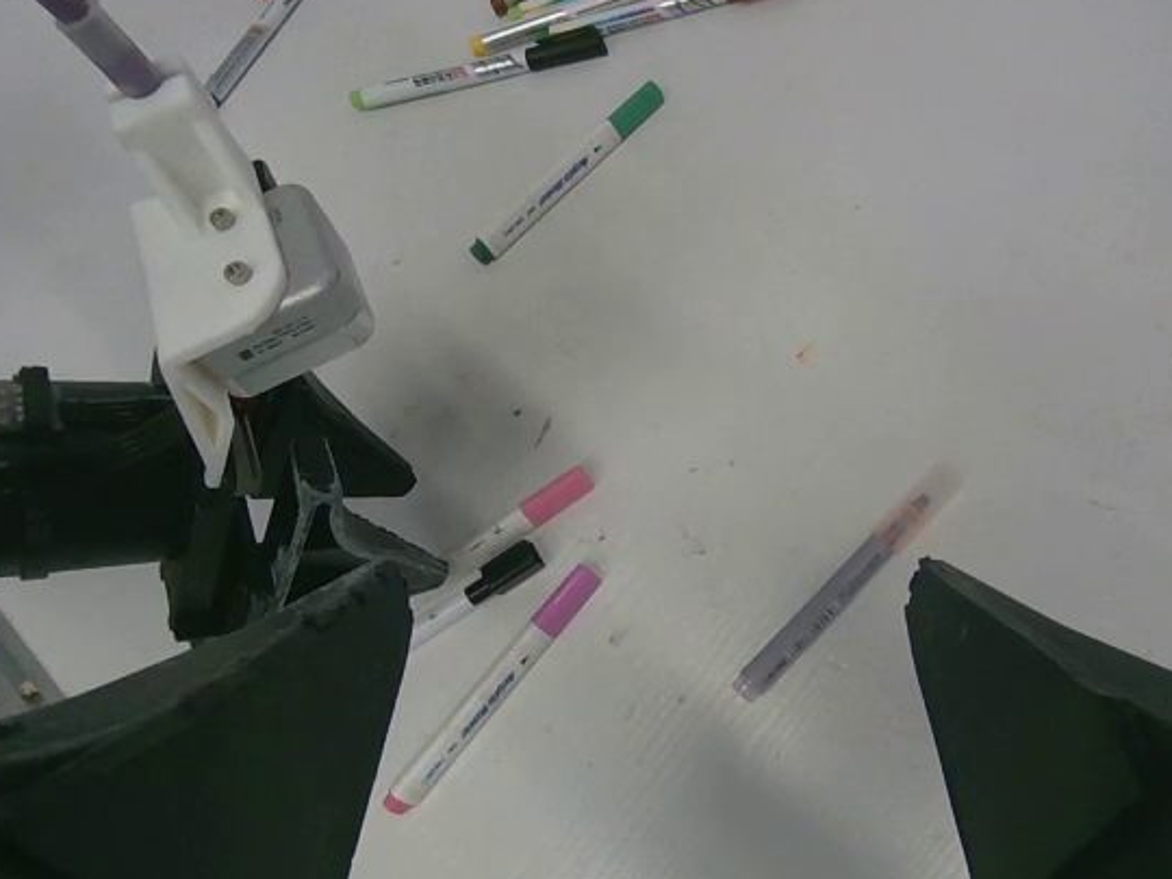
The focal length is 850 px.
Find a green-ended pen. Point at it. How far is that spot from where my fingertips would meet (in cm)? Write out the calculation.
Where the fingertips would meet: at (659, 579), depth: about 14.9 cm
Green-ended pen: at (647, 103), depth: about 41.5 cm
Ahead = object depth - fingertip depth = 41.5 - 14.9 = 26.6 cm
Right of the fingertips: about -0.8 cm
Down from the fingertips: about -20.3 cm
Distance = sqrt(ahead^2 + right^2 + down^2) = sqrt(26.6^2 + (-0.8)^2 + (-20.3)^2) = 33.5 cm
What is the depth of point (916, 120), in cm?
38.8
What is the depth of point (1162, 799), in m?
0.07
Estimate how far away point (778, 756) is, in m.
0.32
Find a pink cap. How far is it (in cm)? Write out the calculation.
Position in the image: (569, 597)
Edges: (541, 630), (593, 572)
Span in the image = sqrt((593 - 541)^2 + (630 - 572)^2) = 78 px
Actual span: about 3.1 cm
Distance from the camera = focal length * actual span / span in the image = 850 * 3.1 / 78 = 33.8 cm
